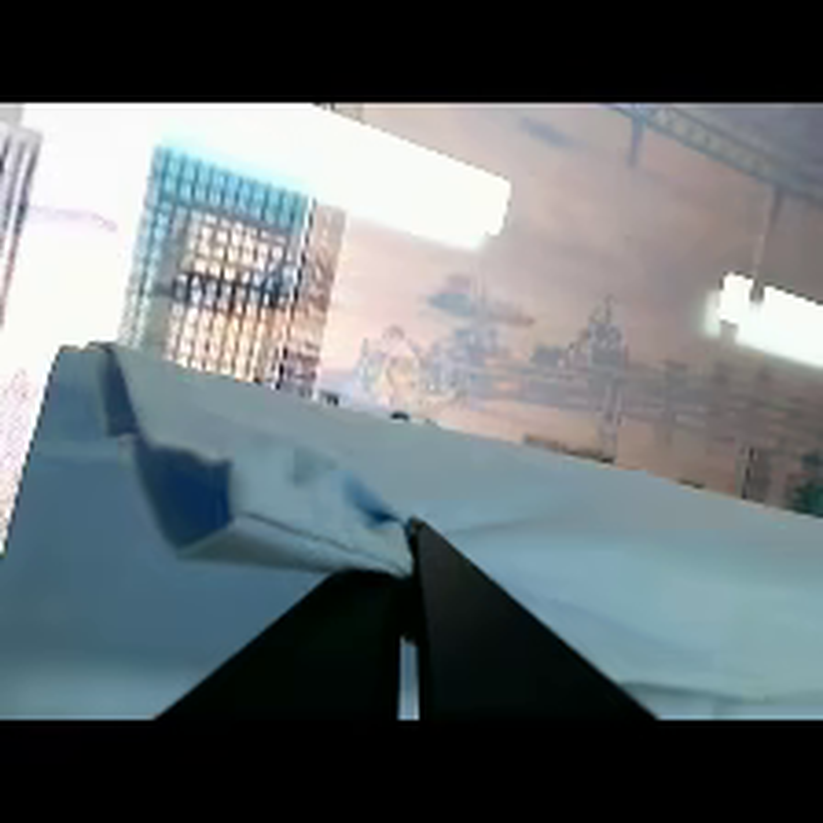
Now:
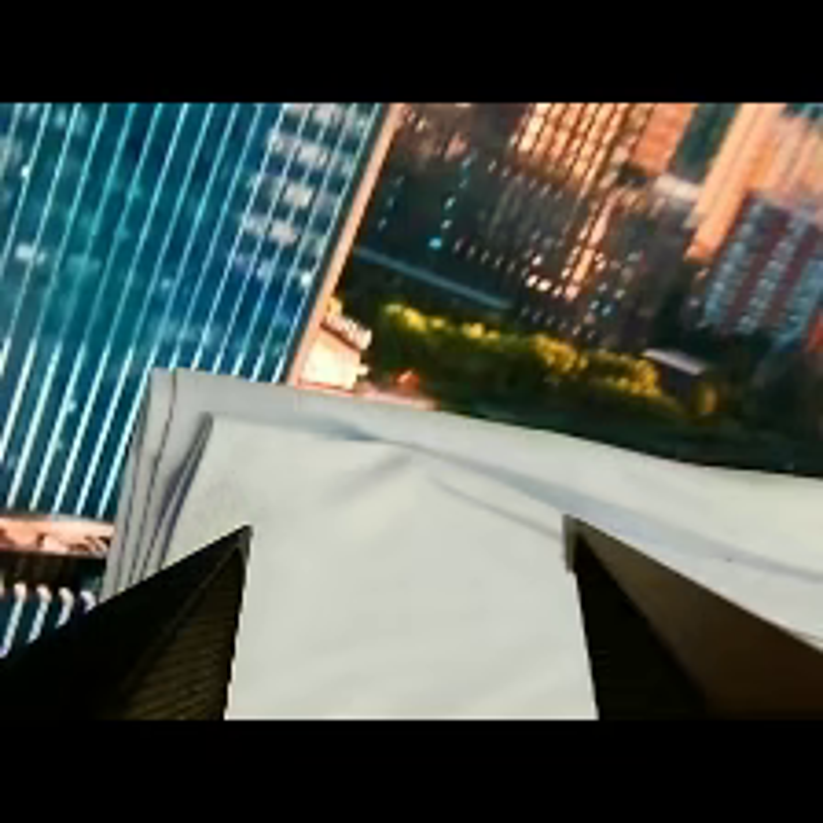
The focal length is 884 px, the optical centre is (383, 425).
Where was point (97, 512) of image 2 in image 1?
out of view
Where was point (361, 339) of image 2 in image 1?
out of view
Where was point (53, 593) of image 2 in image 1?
out of view
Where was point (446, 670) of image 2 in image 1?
out of view
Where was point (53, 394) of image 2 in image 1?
out of view
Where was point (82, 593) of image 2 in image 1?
out of view
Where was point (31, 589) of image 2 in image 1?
out of view
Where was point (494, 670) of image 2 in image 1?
out of view
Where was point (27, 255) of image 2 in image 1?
out of view
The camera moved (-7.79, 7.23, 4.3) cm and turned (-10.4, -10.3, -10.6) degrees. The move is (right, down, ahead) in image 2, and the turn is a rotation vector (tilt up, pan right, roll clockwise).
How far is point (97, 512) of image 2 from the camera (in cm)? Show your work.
In image 1: out of view, so can't triangulate
Estimated depth ≈ 26.9 cm
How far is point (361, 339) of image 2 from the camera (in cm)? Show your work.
In image 1: out of view, so can't triangulate
Estimated depth ≈ 27.2 cm
